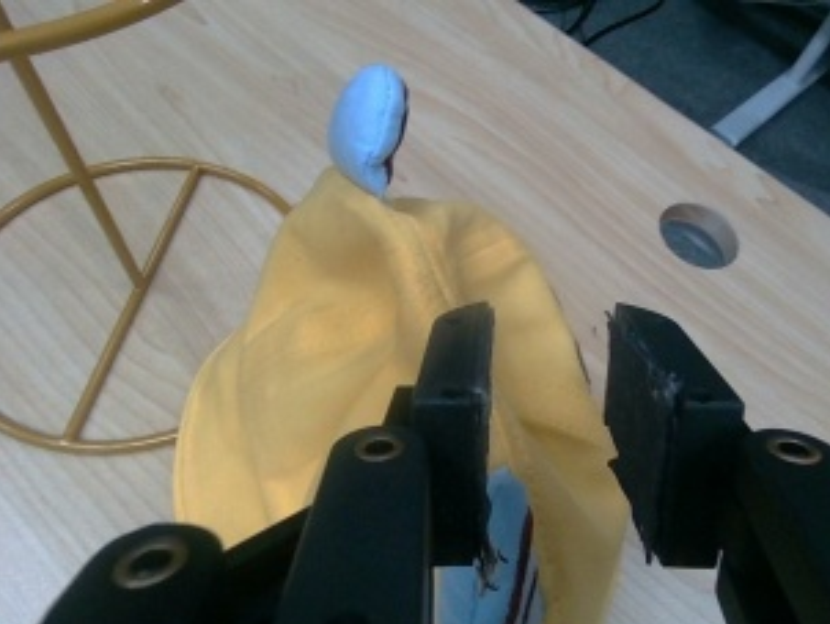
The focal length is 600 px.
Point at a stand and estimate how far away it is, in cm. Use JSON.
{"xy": [136, 309], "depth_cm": 27.2}
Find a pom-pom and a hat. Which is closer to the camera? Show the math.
Pom-pom: at (366, 125), depth ~ 15.0 cm
Hat: at (336, 372), depth ~ 18.3 cm
Comparison: 15.0 < 18.3
Closer to the camera: pom-pom
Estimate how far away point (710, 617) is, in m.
0.25
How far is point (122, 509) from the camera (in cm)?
23.0
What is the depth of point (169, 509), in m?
0.23
